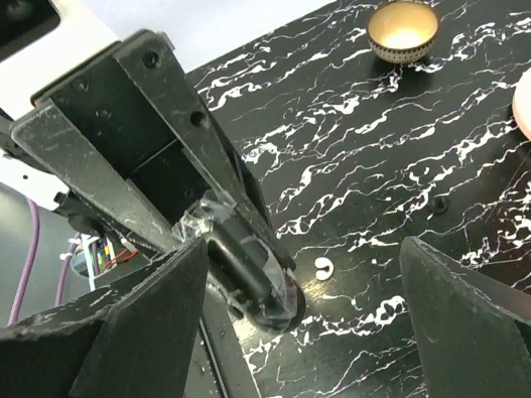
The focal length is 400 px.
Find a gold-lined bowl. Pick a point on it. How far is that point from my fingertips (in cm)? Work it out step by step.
Where the fingertips would meet: pixel (300, 243), depth ≈ 14.9 cm
Gold-lined bowl: pixel (403, 28), depth ≈ 62.2 cm
Forward = object depth - fingertip depth = 62.2 - 14.9 = 47.3 cm
Right of the fingertips ≈ 15.7 cm
Down from the fingertips ≈ -27.8 cm
Total distance = sqrt(forward^2 + right^2 + down^2) = sqrt(47.3^2 + 15.7^2 + (-27.8)^2) = 57.1 cm
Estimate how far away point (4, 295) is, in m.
0.579
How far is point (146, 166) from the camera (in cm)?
20.1
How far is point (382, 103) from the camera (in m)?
0.616
